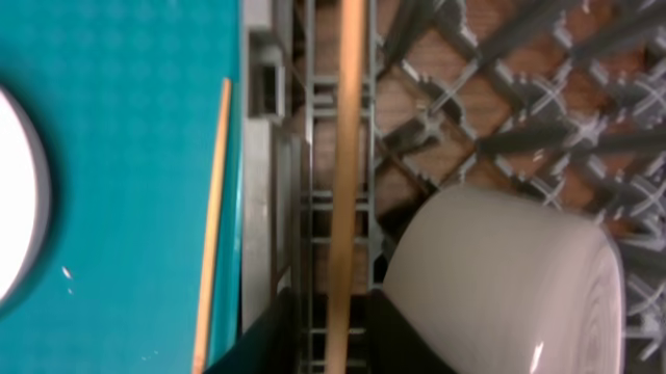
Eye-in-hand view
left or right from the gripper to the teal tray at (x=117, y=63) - Left.
